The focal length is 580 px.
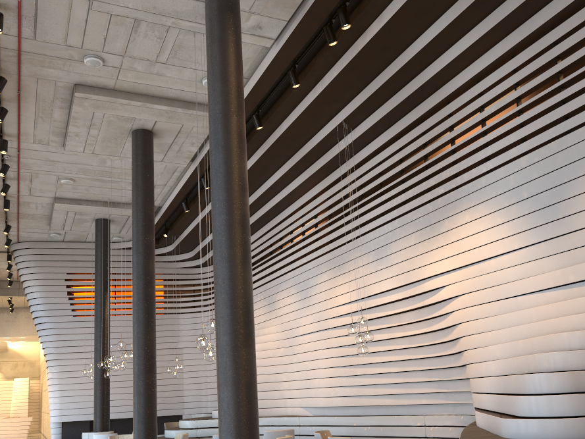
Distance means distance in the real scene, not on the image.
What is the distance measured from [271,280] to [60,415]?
8.05 metres

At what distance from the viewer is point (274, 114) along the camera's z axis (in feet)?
32.6

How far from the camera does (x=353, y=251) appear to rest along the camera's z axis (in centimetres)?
1013

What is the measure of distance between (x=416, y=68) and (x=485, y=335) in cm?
369

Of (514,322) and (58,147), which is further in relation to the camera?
(58,147)

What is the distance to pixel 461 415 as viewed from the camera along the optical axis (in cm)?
860

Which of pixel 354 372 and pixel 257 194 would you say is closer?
pixel 354 372

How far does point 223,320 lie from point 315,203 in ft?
22.0

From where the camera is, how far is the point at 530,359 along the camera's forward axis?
5.39 m

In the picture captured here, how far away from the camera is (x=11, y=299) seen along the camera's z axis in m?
25.7

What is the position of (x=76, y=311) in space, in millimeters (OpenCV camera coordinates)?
(-6389, 2717, 16895)

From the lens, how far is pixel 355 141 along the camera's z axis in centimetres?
982

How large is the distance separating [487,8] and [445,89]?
1.37m

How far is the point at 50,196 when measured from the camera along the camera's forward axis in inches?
532

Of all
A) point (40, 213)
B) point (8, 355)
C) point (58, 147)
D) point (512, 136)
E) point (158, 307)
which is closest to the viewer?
point (512, 136)

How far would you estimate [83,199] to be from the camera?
13853 millimetres

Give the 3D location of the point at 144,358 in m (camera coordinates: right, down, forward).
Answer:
(-2.37, 2.22, 9.09)

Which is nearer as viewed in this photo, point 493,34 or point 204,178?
point 493,34

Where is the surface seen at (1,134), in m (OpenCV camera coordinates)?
(-5.11, -1.48, 10.34)

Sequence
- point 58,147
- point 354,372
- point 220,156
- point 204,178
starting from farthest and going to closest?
1. point 204,178
2. point 58,147
3. point 354,372
4. point 220,156

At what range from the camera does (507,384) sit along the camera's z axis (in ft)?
18.2

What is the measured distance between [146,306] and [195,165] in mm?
3557

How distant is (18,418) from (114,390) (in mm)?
12964
